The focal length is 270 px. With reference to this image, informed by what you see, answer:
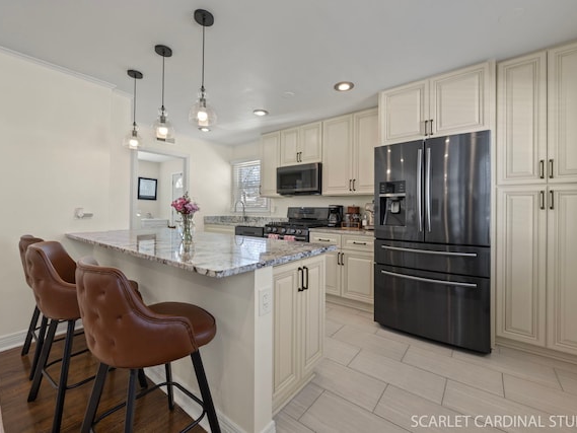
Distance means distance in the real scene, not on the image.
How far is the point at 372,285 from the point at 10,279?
3343 millimetres

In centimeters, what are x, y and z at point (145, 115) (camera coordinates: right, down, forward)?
(-192, -137, 364)

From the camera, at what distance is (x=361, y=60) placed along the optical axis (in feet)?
7.34

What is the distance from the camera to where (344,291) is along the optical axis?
126 inches

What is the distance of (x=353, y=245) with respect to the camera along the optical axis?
10.2ft

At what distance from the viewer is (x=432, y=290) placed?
2279 mm

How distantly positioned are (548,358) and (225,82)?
146 inches

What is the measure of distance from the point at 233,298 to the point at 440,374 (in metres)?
1.64

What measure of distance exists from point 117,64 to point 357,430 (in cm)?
327

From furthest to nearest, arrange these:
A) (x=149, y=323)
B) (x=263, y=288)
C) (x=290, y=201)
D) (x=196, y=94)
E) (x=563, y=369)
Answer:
(x=290, y=201)
(x=196, y=94)
(x=563, y=369)
(x=263, y=288)
(x=149, y=323)

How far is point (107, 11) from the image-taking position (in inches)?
69.0

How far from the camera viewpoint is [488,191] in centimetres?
206

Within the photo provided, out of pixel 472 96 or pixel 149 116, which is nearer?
pixel 472 96

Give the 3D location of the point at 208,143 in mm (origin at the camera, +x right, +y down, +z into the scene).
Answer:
(-1475, -1354, 4976)

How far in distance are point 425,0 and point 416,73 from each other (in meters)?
0.87

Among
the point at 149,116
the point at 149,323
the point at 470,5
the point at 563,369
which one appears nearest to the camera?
the point at 149,323

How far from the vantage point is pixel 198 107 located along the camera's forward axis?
1.90 metres

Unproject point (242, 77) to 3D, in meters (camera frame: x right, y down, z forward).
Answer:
(-0.44, -1.35, 2.59)

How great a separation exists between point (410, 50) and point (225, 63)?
1531 mm

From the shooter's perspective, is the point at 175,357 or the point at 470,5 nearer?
the point at 175,357

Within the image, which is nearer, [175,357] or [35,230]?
[175,357]

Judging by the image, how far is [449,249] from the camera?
2.21 metres

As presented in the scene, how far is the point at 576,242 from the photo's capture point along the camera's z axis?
75.7 inches
